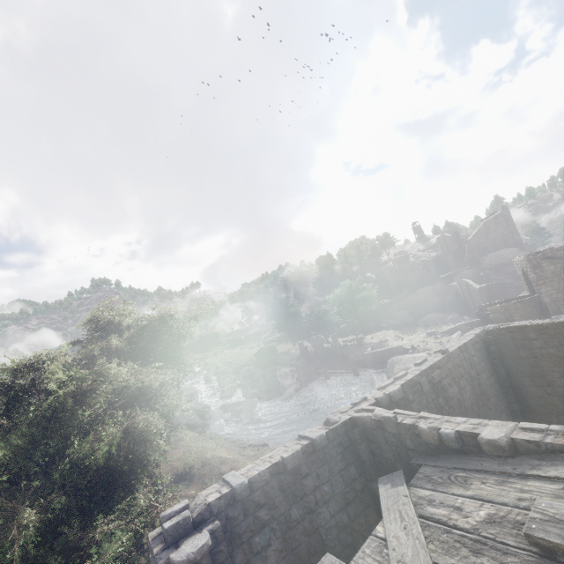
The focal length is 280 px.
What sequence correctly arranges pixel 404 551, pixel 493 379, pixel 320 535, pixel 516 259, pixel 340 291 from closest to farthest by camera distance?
1. pixel 404 551
2. pixel 320 535
3. pixel 493 379
4. pixel 516 259
5. pixel 340 291

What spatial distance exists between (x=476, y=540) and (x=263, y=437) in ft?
99.1

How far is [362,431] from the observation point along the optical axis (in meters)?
8.58

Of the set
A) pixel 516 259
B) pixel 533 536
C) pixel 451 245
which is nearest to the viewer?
pixel 533 536

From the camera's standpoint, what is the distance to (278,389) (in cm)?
5138

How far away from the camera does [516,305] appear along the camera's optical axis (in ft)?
104

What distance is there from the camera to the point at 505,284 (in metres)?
57.3

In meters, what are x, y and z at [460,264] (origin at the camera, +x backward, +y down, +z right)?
(-68.50, -4.17, 43.35)

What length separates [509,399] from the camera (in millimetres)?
13531

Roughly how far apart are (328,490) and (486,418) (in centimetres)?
905

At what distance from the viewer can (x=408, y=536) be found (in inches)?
192

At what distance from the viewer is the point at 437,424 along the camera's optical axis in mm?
6805

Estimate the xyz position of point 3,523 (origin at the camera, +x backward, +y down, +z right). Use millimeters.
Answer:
(-6816, 5826, -6721)

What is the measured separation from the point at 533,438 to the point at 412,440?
2.69 metres

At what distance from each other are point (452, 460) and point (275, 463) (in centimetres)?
416

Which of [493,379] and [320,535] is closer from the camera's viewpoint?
[320,535]

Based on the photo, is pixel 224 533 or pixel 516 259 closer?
pixel 224 533

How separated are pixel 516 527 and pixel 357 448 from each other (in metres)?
4.62

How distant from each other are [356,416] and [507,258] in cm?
7083

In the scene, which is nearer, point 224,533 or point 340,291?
point 224,533

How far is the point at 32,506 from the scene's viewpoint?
7297 millimetres

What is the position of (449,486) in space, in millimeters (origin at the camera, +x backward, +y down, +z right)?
(-5684, 4129, 3384)

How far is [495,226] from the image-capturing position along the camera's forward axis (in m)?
67.1
